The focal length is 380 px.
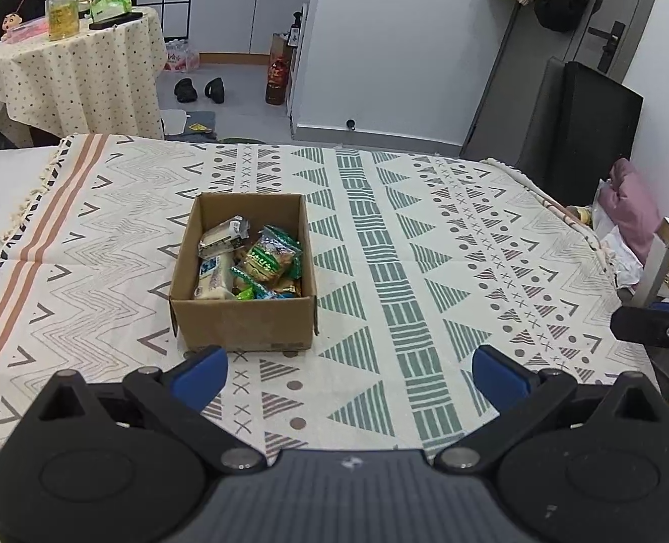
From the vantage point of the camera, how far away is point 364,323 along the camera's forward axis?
1.654 ft

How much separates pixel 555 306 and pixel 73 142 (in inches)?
41.10

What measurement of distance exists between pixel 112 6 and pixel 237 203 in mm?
745

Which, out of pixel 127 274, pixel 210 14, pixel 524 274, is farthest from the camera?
pixel 210 14

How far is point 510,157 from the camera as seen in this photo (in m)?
1.542

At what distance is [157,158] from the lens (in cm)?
71.7

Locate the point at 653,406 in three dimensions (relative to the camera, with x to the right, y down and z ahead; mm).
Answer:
(76, 34, 61)

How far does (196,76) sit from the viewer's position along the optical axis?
220.8cm

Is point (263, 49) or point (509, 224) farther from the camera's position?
point (263, 49)

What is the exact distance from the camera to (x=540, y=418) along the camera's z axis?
70 millimetres

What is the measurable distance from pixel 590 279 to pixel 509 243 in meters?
0.189

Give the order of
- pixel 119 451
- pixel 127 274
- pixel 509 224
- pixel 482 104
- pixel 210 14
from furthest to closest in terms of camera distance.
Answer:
pixel 210 14, pixel 482 104, pixel 509 224, pixel 127 274, pixel 119 451

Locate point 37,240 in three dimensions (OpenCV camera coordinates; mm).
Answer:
(-527, -49, 507)

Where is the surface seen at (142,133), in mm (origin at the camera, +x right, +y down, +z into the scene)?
(-578, -407, 961)

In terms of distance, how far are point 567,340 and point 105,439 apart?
0.636 metres

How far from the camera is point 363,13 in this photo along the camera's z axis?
1364 mm

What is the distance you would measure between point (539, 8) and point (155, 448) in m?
1.681

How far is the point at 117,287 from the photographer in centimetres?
47.2

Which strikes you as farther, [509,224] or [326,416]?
[509,224]

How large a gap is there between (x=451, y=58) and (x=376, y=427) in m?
1.750

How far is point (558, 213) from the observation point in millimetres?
749

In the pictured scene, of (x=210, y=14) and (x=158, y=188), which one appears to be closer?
(x=158, y=188)

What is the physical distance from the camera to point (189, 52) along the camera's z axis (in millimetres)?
2203
